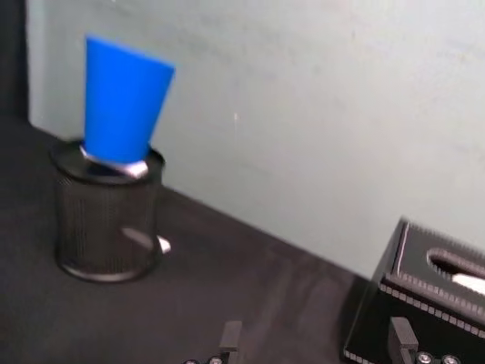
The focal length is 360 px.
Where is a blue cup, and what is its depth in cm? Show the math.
Pixel: (127, 82)
Edges: (96, 158), (131, 50)
Size in the image = sqrt((131 - 96)^2 + (158 - 50)^2) = 114 px
Physical size: about 8.4 cm
Depth = focal length * physical size / size in the image = 360 * 8.4 / 114 = 26.5 cm
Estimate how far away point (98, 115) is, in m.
0.256
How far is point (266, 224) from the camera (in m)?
0.803
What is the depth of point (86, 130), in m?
0.266
